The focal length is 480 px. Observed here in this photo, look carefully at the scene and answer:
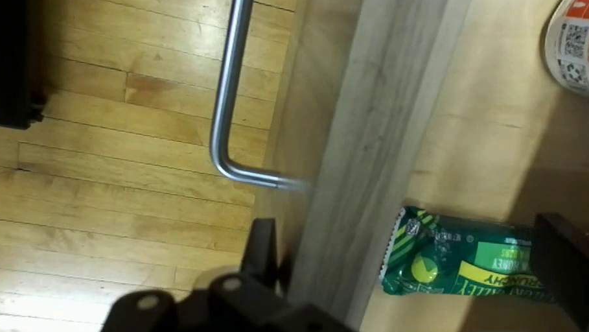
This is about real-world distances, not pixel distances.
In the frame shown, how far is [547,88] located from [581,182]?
0.055 metres

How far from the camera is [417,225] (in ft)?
0.730

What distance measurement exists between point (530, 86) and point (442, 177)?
5.9cm

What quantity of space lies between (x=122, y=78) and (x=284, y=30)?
1.029 ft

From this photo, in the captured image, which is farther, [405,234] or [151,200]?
[151,200]

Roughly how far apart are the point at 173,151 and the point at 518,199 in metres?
0.803

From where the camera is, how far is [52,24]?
0.867m

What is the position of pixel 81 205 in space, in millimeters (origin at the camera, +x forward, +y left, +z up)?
(976, 428, -81)

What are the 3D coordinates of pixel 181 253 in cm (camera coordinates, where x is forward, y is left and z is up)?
(103.5, 24.5, -19.1)

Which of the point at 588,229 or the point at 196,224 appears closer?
the point at 588,229

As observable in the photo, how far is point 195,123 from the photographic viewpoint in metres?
0.945

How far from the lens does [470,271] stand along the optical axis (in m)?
0.224

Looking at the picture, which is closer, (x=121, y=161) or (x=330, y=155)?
(x=330, y=155)

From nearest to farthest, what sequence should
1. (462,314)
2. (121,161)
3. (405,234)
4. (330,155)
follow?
(330,155) → (405,234) → (462,314) → (121,161)

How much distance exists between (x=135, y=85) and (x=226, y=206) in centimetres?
29.8

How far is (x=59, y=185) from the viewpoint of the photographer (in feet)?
3.141

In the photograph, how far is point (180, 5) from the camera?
0.874 meters

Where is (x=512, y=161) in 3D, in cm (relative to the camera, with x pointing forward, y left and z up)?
(23.4, -10.9, 0.2)

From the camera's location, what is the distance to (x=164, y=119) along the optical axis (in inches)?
36.92

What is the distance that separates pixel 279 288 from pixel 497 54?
15.1 centimetres

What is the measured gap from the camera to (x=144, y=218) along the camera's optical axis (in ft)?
3.277

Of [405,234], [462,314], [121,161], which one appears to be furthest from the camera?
[121,161]

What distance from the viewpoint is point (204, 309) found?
114mm
